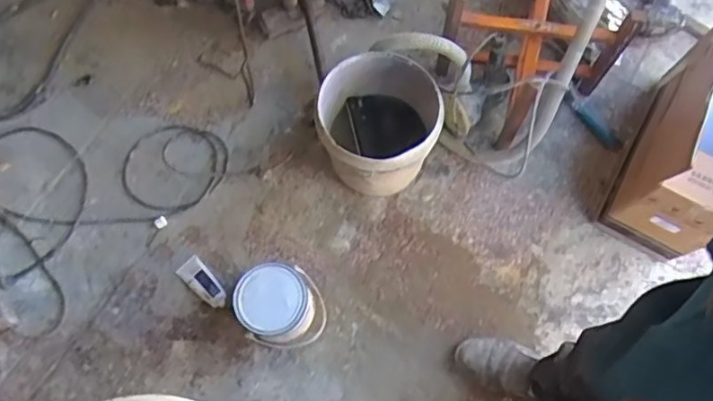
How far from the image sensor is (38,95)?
1.535 m

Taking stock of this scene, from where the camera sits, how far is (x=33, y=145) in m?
1.497

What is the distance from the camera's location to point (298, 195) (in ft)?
4.740

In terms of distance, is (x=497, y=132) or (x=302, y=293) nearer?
(x=302, y=293)

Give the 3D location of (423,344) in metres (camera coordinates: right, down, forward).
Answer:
(0.147, 0.317, 1.311)

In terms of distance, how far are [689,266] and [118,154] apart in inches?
53.71

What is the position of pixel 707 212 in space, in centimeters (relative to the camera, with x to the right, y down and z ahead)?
(64.9, 2.2, 108.0)

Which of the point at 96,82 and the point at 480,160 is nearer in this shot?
the point at 480,160

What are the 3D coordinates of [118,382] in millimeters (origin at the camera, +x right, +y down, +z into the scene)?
(-505, 386, 1297)

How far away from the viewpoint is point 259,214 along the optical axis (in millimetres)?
1419

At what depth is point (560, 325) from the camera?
4.291ft

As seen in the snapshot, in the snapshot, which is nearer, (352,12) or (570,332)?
(570,332)

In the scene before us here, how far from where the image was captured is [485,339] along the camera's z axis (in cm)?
127.7

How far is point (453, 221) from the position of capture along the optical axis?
1.397 meters

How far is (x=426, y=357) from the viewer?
1307 mm

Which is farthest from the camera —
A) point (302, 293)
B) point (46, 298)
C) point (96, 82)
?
point (96, 82)

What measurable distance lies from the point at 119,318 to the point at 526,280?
3.010ft

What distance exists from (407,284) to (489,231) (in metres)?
0.233

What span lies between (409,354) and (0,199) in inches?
40.79

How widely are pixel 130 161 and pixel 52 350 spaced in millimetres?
456

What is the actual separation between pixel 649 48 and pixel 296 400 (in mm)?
1234

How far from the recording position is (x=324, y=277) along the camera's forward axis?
133.5cm

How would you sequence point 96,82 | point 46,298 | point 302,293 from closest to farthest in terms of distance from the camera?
1. point 302,293
2. point 46,298
3. point 96,82
